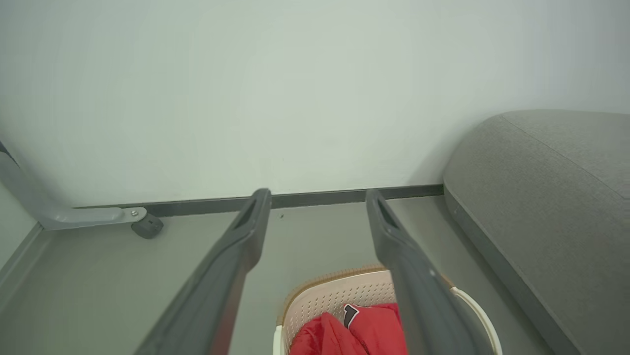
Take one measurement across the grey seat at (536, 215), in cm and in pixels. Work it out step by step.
True size ≈ 44.7 cm
Edges: (536, 110), (536, 327)
Size in pixels = 327 - 110 = 217 px
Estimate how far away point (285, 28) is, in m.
0.395
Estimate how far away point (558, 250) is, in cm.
38.3
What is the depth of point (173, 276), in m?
0.498
